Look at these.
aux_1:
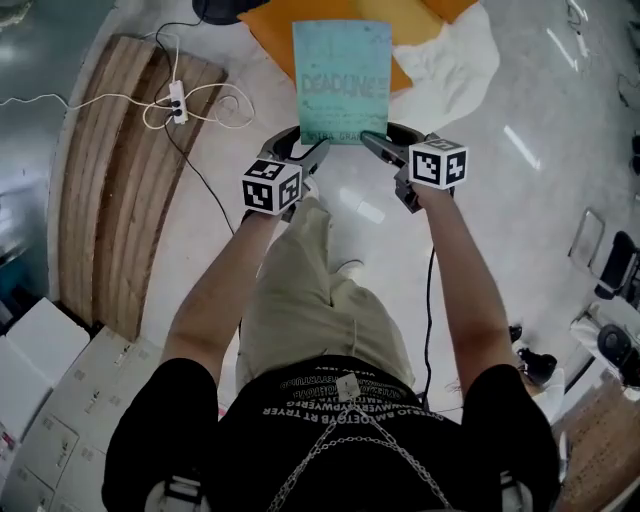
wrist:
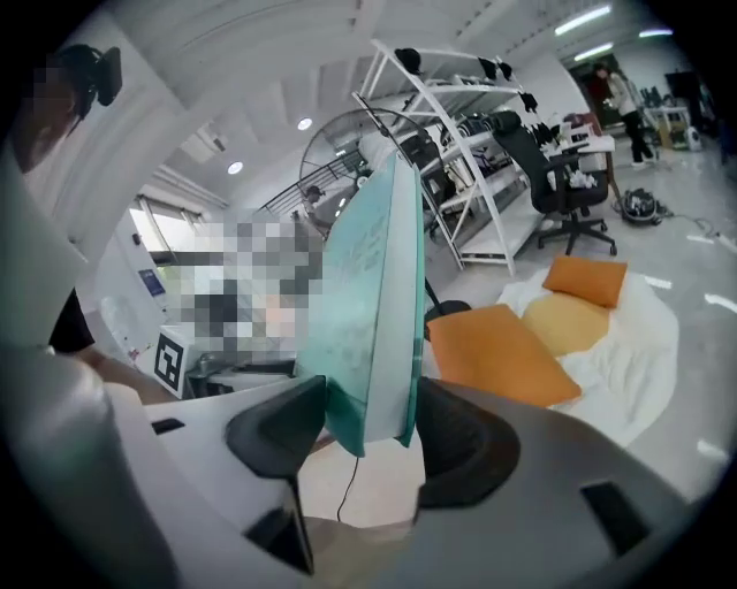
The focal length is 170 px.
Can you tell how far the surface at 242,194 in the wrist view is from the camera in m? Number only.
5.635

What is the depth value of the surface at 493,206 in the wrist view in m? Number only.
0.997

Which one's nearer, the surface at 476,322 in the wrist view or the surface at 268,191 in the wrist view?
surface at 476,322 in the wrist view

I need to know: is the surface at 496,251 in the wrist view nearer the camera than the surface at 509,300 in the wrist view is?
no

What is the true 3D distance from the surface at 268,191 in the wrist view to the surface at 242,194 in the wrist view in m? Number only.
1.146

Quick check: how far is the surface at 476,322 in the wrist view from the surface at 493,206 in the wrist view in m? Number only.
0.918

